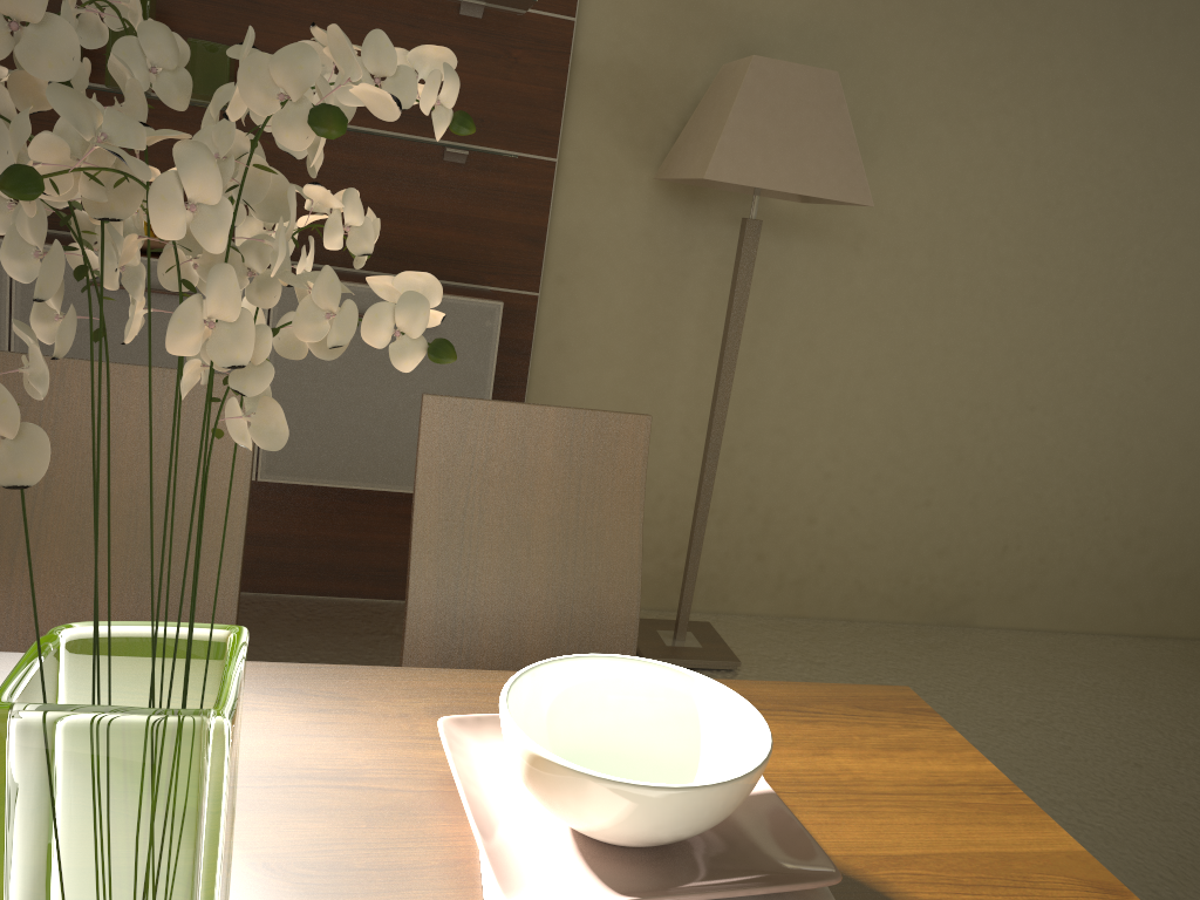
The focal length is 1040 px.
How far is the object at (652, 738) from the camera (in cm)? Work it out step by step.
Edge pixels: (502, 736), (771, 736)
Physical size ≈ 23.1 cm
Apparent size = 771 - 502 = 269 px
Distance = focal length * physical size / apparent size = 1040 * 23.1 / 269 = 89.3 cm
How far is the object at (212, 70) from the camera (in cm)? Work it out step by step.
Edge pixels: (208, 41), (208, 101)
Physical size ≈ 16.0 cm
Apparent size = 101 - 41 = 60 px
Distance = focal length * physical size / apparent size = 1040 * 16.0 / 60 = 277.3 cm
